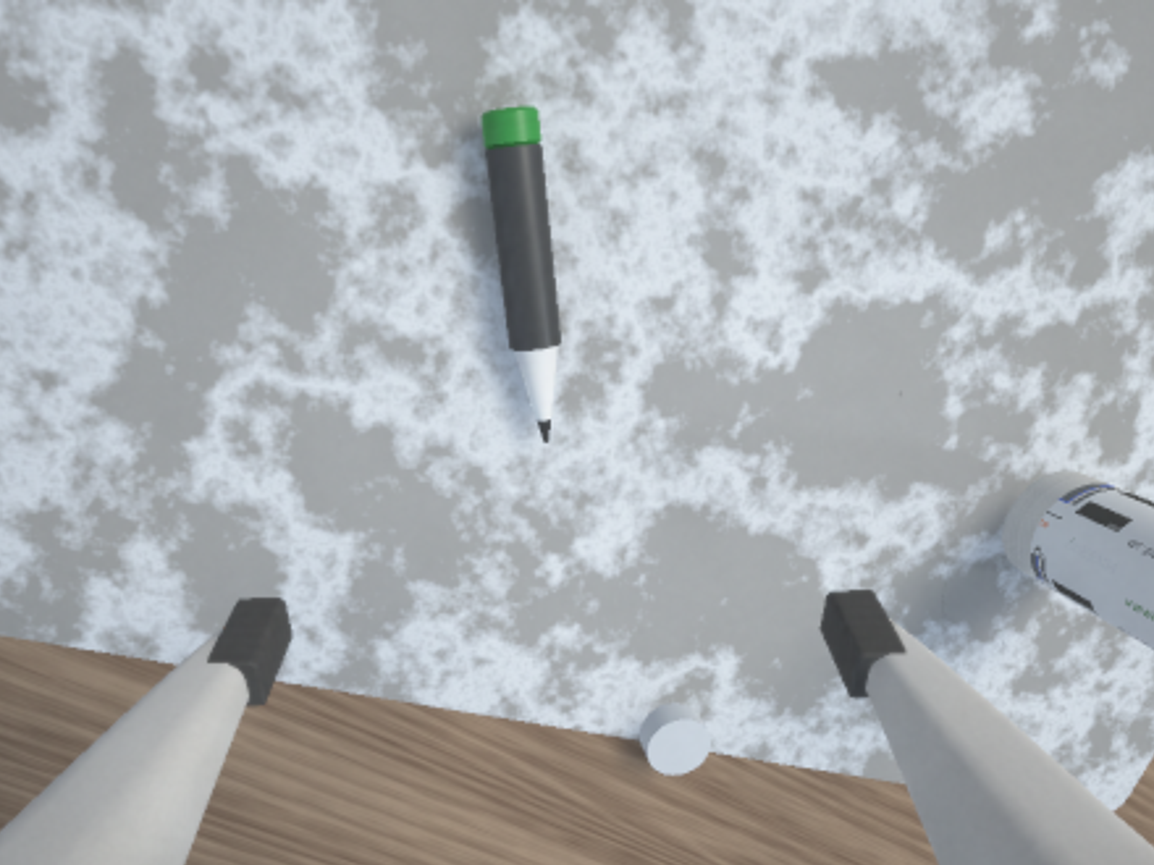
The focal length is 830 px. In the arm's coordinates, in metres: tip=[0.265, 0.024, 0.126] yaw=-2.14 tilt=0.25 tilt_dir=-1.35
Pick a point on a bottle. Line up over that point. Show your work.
Bottle: pixel (1126, 564)
Where the gripper would land: (484, 433)
Error right in the picture ≈ 0.196 m
Error up in the picture ≈ -0.041 m
Picture right, in the arm's axes = (cos(yaw), sin(yaw)) = (cos(-2.14), sin(-2.14)) = (-0.539, -0.842)
Picture up, in the arm's axes = (-sin(yaw), cos(yaw)) = (0.842, -0.539)
Move = error right × picture right + error up × picture up = 0.196 × (-0.539, -0.842) + (-0.041) × (0.842, -0.539) = (-0.140, -0.143) m
Goal = tip + move = (0.265, 0.024) + (-0.140, -0.143) = (0.125, -0.119) m
Distance to move = √((-0.140)² + (-0.143)²) = 0.200 m
Already lined up (within 0.02 m)? 0.200 ≥ 0.02, so no
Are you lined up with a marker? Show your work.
Marker: pixel (525, 250)
Where the gripper would land: (484, 433)
Error right in the picture ≈ 0.012 m
Error up in the picture ≈ 0.056 m
Picture right, in the arm's axes = (cos(yaw), sin(yaw)) = (cos(-2.14), sin(-2.14)) = (-0.539, -0.842)
Picture up, in the arm's axes = (-sin(yaw), cos(yaw)) = (0.842, -0.539)
Move = error right × picture right + error up × picture up = 0.012 × (-0.539, -0.842) + 0.056 × (0.842, -0.539) = (0.041, -0.040) m
Goal = tip + move = (0.265, 0.024) + (0.041, -0.040) = (0.306, -0.016) m
Distance to move = √(0.041² + (-0.040)²) = 0.057 m
Lined up (within 0.02 m)? 0.057 ≥ 0.02, so no
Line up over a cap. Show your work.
Cap: pixel (675, 737)
Where the gripper would land: (484, 433)
Error right in the picture ≈ 0.064 m
Error up in the picture ≈ -0.117 m
Picture right, in the arm's axes = (cos(yaw), sin(yaw)) = (cos(-2.14), sin(-2.14)) = (-0.539, -0.842)
Picture up, in the arm's axes = (-sin(yaw), cos(yaw)) = (0.842, -0.539)
Move = error right × picture right + error up × picture up = 0.064 × (-0.539, -0.842) + (-0.117) × (0.842, -0.539) = (-0.133, 0.009) m
Goal = tip + move = (0.265, 0.024) + (-0.133, 0.009) = (0.132, 0.033) m
Distance to move = √((-0.133)² + 0.009²) = 0.133 m
Already lined up (within 0.02 m)? 0.133 ≥ 0.02, so no
